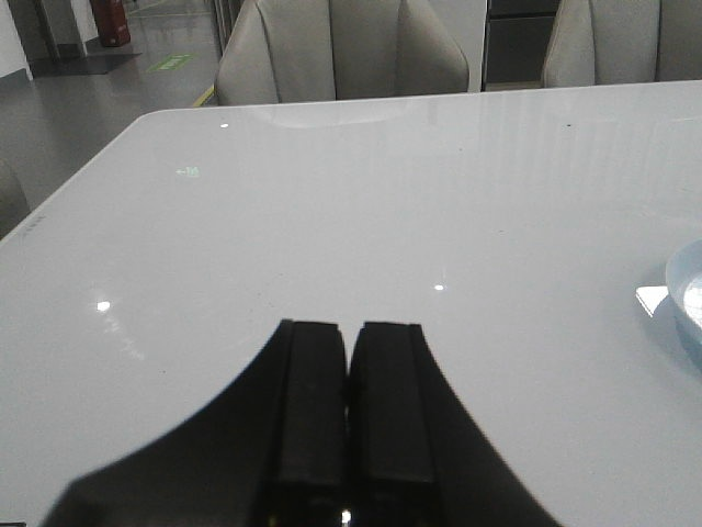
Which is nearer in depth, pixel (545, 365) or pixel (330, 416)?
pixel (330, 416)
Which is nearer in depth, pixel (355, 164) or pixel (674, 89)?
pixel (355, 164)
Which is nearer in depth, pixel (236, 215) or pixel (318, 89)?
pixel (236, 215)
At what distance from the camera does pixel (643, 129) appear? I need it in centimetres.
around 67.8 centimeters
